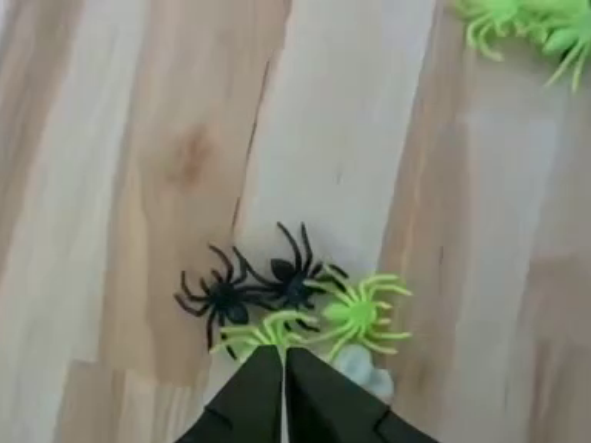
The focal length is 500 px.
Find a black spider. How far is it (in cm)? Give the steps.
Position in the image: (225, 299)
Endpoints: (186, 311), (253, 270)
Apparent size = √((253 - 186)² + (311 - 270)²) = 79 px
Physical size ≈ 2.4 cm
Distance = focal length × physical size / apparent size = 500 × 2.4 / 79 = 15.2 cm
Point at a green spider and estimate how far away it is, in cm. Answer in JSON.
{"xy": [354, 313], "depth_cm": 15.2}
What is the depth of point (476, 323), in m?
0.154
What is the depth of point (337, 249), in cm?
15.4
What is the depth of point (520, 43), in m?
0.150
